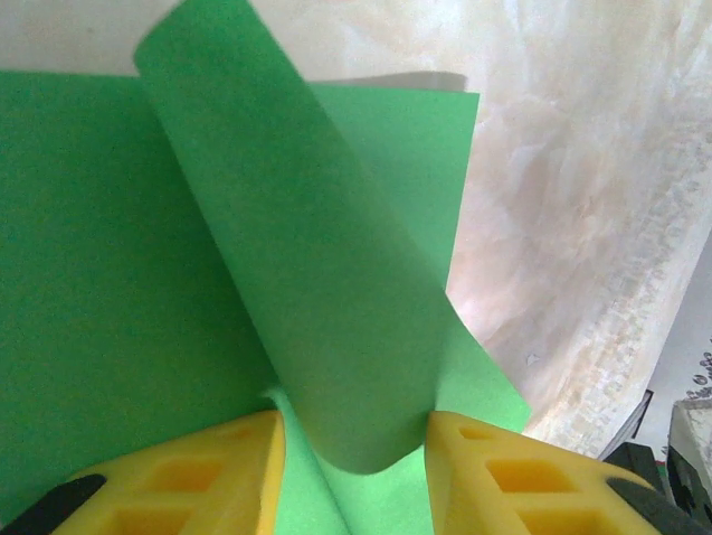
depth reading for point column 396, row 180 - 0.092 m
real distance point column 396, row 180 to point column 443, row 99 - 0.020 m
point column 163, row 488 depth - 0.067 m
